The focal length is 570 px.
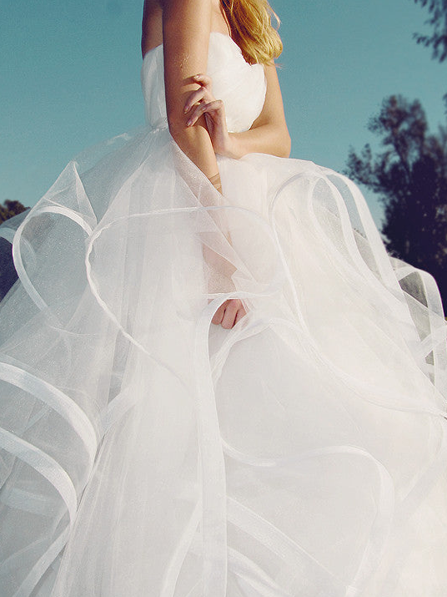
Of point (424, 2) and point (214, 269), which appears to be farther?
point (424, 2)

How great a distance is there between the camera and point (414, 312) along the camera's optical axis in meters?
1.50

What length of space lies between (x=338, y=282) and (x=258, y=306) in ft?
0.90

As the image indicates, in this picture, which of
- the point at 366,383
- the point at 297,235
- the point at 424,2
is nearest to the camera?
the point at 366,383

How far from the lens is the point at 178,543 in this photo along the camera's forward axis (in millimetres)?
1037

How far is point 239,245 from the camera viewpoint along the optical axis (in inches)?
48.3

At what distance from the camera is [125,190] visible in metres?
1.33

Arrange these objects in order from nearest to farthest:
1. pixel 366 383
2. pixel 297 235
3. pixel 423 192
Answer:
pixel 366 383, pixel 297 235, pixel 423 192

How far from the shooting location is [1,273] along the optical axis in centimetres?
154

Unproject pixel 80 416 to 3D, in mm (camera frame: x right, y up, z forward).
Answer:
(-269, -216, 1106)

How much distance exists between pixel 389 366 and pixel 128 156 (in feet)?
2.68

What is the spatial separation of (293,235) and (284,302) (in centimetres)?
24

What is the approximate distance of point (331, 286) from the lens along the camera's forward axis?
1.34 meters

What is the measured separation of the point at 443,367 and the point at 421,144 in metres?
11.0

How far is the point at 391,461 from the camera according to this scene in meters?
1.18

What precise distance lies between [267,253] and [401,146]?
11.4 meters

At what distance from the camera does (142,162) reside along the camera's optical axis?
139 centimetres

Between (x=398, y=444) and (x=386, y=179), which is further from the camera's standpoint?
(x=386, y=179)

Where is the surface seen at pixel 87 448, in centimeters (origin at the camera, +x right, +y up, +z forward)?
(-25, -27, 110)

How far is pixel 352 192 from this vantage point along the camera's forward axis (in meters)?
1.38

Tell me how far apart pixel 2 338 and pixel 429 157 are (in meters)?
11.2

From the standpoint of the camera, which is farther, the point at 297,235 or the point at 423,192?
the point at 423,192

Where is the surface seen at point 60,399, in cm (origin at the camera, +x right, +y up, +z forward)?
(-31, -19, 110)
